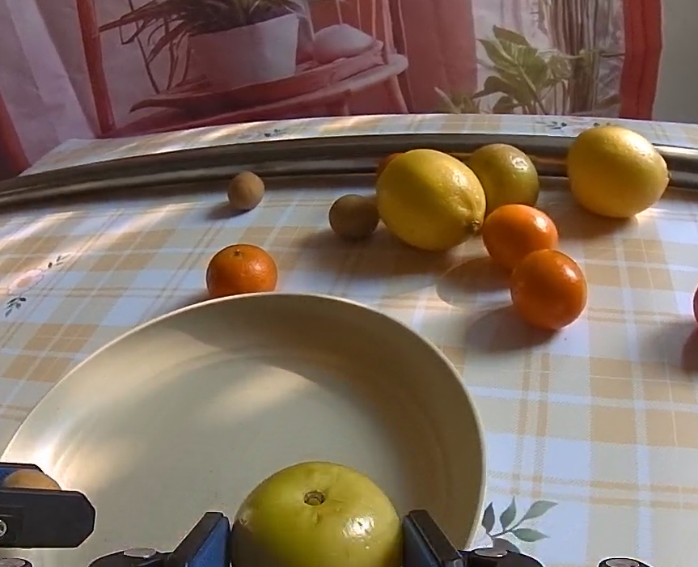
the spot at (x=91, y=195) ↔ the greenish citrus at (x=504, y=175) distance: 35.6 cm
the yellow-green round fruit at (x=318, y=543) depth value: 12.0 cm
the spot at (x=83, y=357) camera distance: 31.6 cm
